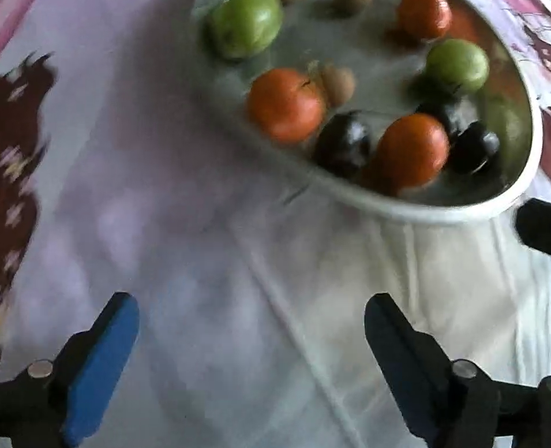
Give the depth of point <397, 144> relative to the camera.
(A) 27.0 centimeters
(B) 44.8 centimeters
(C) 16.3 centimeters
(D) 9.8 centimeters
C
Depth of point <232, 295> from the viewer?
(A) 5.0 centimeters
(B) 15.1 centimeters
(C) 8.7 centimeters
B
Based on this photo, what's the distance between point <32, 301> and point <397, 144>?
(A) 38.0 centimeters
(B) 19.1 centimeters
B
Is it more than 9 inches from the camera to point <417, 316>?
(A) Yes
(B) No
B
